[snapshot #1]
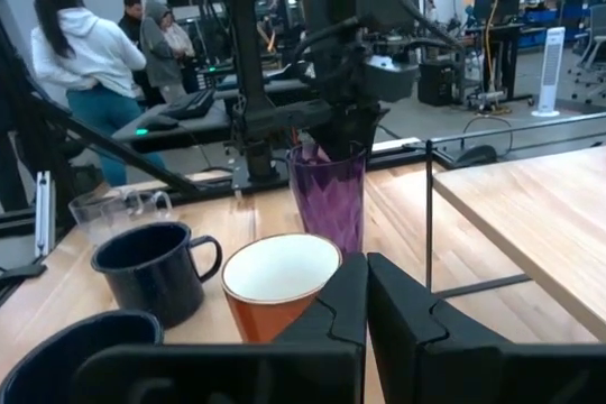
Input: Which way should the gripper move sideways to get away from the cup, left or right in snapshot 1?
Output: right
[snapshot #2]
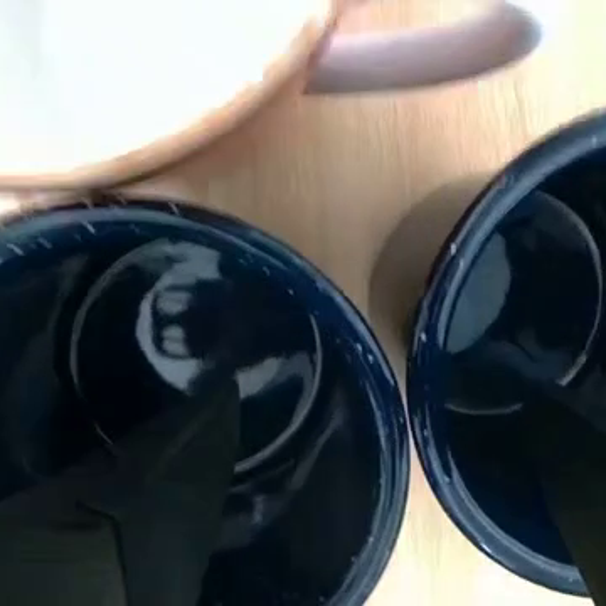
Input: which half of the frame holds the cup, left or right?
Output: left
